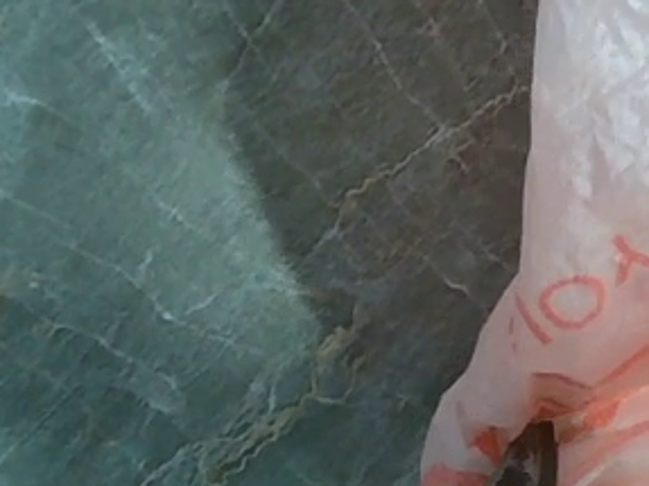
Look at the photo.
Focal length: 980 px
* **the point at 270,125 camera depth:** 143 mm
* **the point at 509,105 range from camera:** 152 mm
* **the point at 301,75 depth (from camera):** 144 mm
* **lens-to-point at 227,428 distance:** 144 mm
